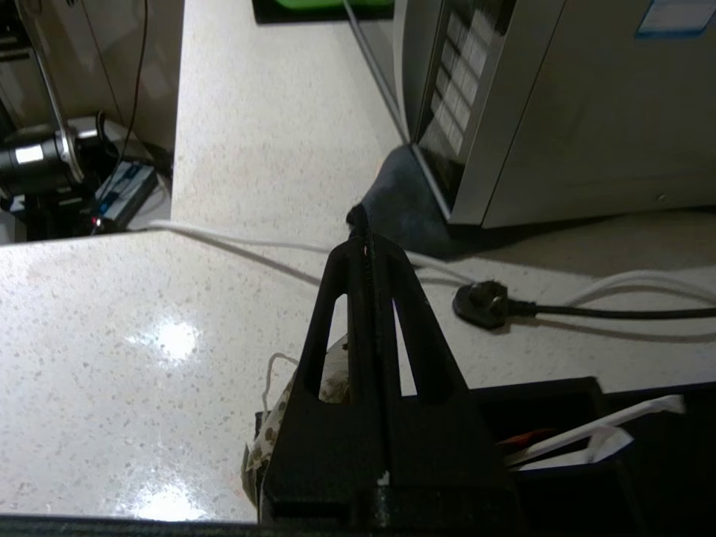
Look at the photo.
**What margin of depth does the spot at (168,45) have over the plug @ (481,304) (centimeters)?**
92 centimeters.

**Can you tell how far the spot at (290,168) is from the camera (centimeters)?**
47 centimeters.

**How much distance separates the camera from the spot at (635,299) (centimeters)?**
40 centimeters.

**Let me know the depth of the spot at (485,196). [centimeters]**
37 centimeters.

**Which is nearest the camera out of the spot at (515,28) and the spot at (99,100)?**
The spot at (515,28).

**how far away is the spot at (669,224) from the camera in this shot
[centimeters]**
46 centimeters.

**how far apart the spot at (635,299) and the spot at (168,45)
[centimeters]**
132 centimeters.

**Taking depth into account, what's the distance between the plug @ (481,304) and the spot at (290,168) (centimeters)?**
23 centimeters.

